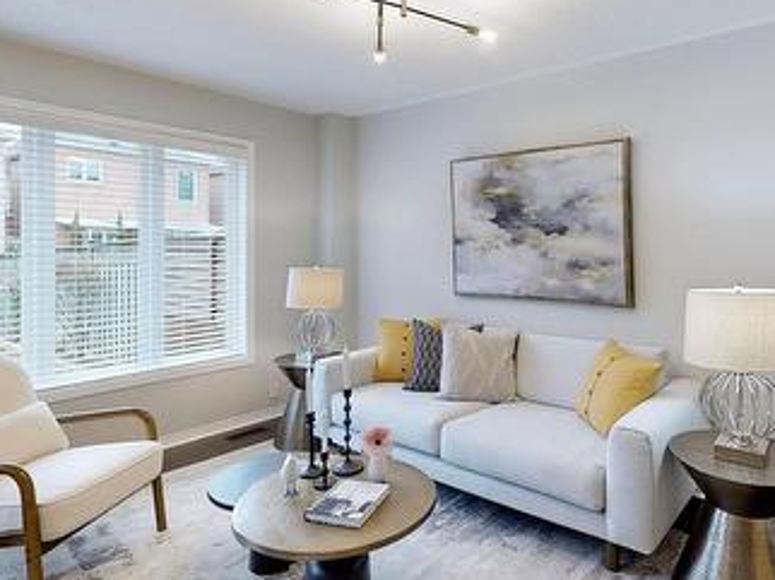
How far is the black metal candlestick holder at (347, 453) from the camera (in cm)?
230.5
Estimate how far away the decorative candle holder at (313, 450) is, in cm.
223.8
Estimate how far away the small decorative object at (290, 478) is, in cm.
209.6
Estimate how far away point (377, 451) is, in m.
2.215
